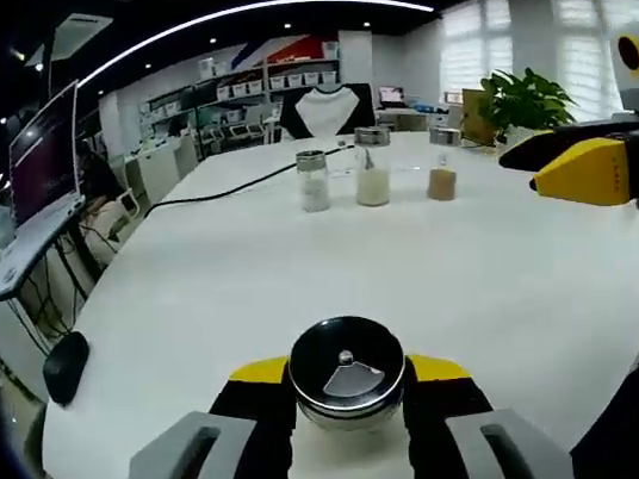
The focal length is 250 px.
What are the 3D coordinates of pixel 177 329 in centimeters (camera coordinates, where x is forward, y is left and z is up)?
(21.3, 14.7, -8.7)

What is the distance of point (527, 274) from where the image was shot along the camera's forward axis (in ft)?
0.695

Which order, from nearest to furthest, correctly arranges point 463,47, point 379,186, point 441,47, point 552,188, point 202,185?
point 552,188
point 379,186
point 202,185
point 463,47
point 441,47

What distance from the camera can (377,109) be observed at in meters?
2.957

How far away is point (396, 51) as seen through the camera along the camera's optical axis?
403.3 cm

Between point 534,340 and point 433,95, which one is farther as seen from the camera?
point 433,95

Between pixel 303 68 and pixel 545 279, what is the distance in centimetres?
525.0

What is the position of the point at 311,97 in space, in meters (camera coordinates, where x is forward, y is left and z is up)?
(1.138, 0.059, 0.726)

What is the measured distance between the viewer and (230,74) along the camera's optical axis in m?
3.995

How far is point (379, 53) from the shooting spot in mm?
4052

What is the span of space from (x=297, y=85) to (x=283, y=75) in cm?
38.0

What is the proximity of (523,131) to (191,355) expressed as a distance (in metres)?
1.030

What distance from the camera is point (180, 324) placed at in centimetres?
21.8

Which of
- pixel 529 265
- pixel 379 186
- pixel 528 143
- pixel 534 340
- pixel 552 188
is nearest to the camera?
pixel 552 188

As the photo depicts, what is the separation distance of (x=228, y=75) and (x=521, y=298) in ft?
17.995

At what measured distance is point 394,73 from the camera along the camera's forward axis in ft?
13.912

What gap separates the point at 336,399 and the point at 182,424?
0.054m

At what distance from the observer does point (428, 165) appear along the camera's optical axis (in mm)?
583

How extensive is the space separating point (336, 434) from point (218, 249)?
0.278 m

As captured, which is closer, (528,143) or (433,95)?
(528,143)

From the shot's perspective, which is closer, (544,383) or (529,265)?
(544,383)

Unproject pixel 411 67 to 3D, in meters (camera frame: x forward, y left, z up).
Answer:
(3.946, -1.726, 3.520)

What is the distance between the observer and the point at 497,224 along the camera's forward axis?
1.020 ft
